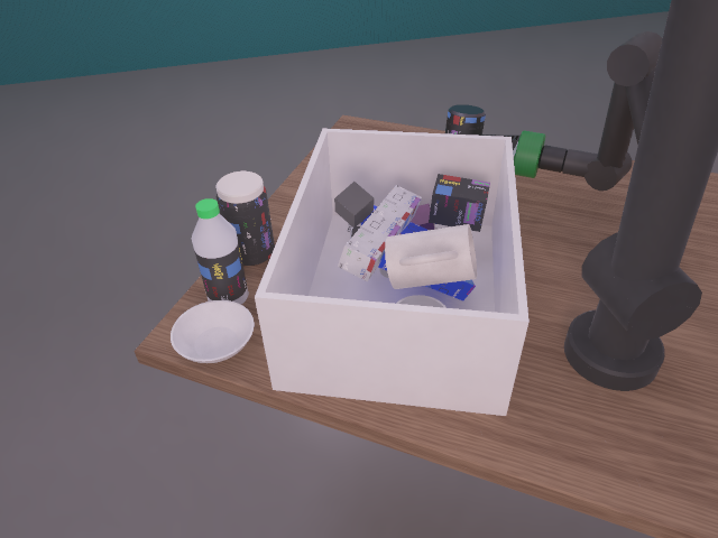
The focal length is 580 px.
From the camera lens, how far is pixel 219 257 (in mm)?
816

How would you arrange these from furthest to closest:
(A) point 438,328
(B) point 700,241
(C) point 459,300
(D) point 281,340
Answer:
(B) point 700,241
(C) point 459,300
(D) point 281,340
(A) point 438,328

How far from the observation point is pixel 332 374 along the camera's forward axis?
0.728 metres

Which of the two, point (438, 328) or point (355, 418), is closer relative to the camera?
point (438, 328)

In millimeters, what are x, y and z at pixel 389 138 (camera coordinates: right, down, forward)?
(49, -209, 936)

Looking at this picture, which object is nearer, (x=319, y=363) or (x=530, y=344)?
(x=319, y=363)

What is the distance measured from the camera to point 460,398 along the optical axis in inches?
28.36

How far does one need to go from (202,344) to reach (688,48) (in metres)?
0.665

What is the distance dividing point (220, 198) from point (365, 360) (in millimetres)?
360

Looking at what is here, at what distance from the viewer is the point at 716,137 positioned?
539 millimetres

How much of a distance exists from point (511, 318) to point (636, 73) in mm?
400

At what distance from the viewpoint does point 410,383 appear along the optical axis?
71.6 centimetres

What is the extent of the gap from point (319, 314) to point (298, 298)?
0.096 ft

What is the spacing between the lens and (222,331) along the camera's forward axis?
844 millimetres

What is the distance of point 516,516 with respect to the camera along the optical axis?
1.436 m

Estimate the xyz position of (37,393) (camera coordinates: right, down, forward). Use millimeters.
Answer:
(-972, 378, 1744)

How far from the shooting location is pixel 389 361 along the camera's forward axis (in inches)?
27.33

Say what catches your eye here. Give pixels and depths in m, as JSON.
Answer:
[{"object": "jar", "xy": [247, 214], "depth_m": 0.885}, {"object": "box", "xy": [376, 231], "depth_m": 0.785}, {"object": "block", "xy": [353, 204], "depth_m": 0.810}, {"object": "bottle", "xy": [219, 254], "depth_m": 0.814}]
